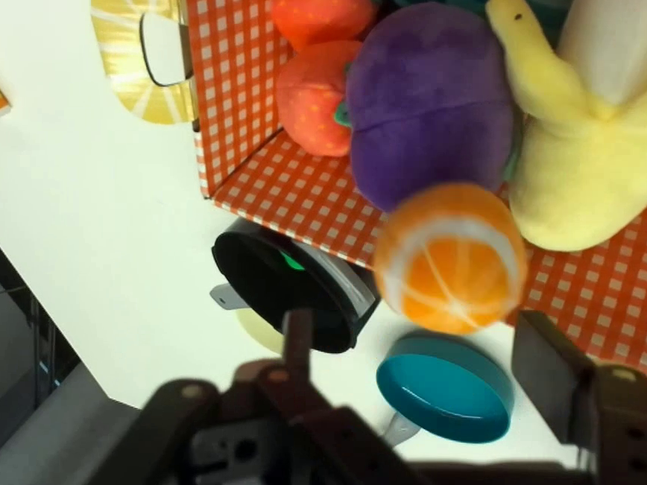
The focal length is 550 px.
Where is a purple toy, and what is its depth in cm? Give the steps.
Location: (431, 96)
Endpoints: (349, 118), (509, 88)
Size in the image = √((509 − 349)² + (118 − 88)²) = 163 px
Physical size ≈ 5.9 cm
Distance from the camera = focal length × physical size ÷ size in the image = 550 × 5.9 ÷ 163 = 19.9 cm
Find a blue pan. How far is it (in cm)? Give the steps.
Location: (446, 394)
Endpoints: (387, 355), (511, 417)
Size in the image = √((511 − 387)² + (417 − 355)²) = 139 px
Physical size ≈ 11.0 cm
Distance from the camera = focal length × physical size ÷ size in the image = 550 × 11.0 ÷ 139 = 43.5 cm
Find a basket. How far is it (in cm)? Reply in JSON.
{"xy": [305, 200], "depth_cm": 30.9}
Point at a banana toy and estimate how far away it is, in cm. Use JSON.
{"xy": [596, 172], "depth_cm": 19.0}
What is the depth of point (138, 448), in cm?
9.8
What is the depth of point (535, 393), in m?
0.148
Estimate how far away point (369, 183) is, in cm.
21.5
